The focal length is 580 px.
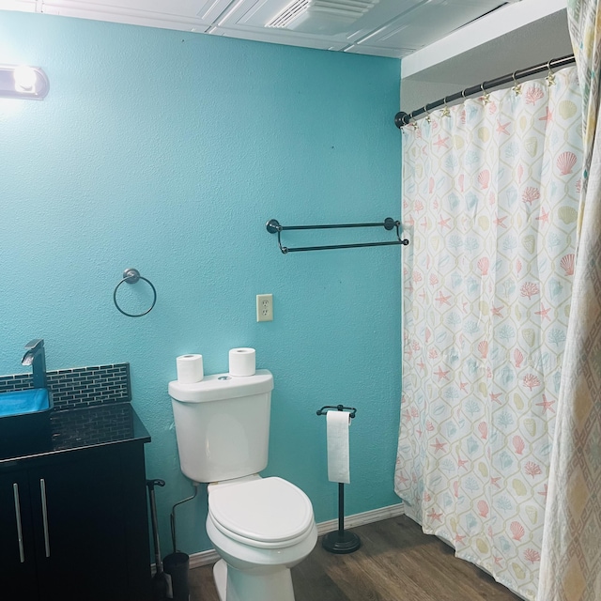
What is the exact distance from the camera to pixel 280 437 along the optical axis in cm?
258

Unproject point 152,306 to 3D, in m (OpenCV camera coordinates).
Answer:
(-0.59, 0.02, 2.29)

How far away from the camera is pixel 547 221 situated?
1.95 metres

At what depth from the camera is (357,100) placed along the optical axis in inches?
102

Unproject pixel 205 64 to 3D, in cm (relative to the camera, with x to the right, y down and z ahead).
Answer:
(-38, -94, 229)

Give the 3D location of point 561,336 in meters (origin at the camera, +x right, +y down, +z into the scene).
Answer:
(0.88, 0.12, 1.94)

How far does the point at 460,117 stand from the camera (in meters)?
2.31

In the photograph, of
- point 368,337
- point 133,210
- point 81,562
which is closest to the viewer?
point 81,562

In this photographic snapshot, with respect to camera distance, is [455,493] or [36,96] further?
[455,493]

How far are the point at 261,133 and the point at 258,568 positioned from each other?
1.66 meters

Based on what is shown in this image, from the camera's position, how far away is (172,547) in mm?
2408

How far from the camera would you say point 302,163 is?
8.23 ft

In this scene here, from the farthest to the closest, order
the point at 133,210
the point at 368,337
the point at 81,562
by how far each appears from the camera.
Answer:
1. the point at 368,337
2. the point at 133,210
3. the point at 81,562

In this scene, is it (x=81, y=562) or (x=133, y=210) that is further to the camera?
(x=133, y=210)

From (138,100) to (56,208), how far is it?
20.2 inches

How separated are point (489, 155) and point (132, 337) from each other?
5.10 feet

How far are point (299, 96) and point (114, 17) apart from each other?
31.0 inches

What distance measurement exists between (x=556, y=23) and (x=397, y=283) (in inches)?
49.0

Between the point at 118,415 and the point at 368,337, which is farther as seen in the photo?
the point at 368,337

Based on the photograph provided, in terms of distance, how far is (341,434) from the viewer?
2488 mm

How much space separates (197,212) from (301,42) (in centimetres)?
83

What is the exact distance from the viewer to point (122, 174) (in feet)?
7.25

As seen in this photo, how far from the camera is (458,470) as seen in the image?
7.92ft
